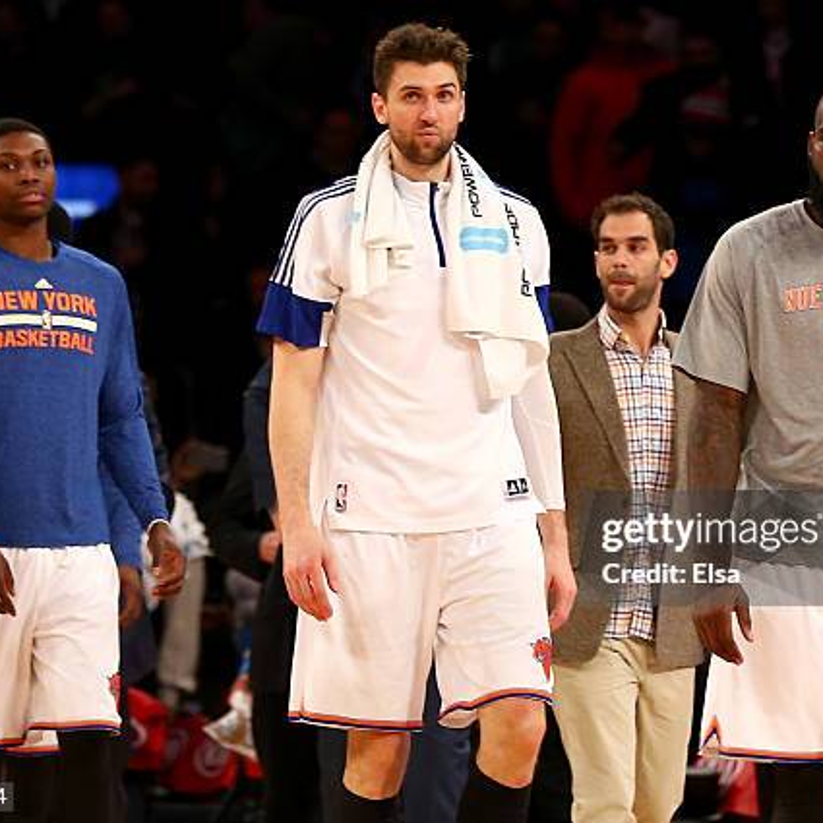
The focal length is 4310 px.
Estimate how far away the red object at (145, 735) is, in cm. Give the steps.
Edges: (145, 691), (145, 773)
Physical size ≈ 31.1 cm
Size in the image = 773 - 691 = 82 px
Depth = focal length · physical size / size in the image = 4310 · 31.1 / 82 = 1634.6 cm
